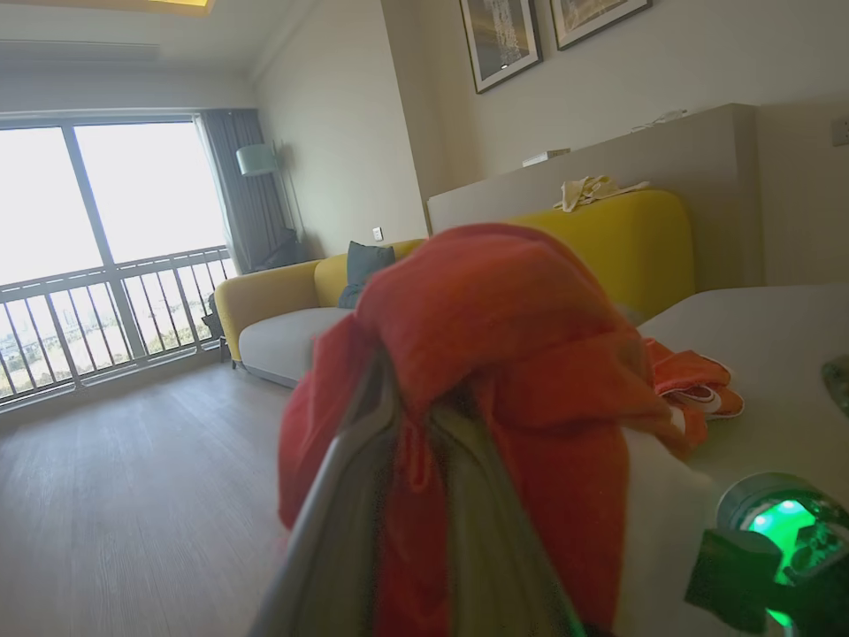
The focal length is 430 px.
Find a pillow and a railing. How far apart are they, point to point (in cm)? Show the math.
Pillow: at (368, 257), depth ~ 214.9 cm
Railing: at (45, 333), depth ~ 281.0 cm
Offset across the image ~ 228.9 cm
Depth offset = 281.0 - 214.9 = 66.1 cm
Distance = sqrt(offset across the image**2 + depth offset**2) = sqrt(228.9**2 + 66.1**2) = 238.3 cm
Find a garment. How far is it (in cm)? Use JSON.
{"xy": [497, 326], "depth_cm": 8.3}
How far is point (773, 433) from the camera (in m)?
0.472
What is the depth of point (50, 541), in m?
1.279
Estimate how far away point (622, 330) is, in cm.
10.4
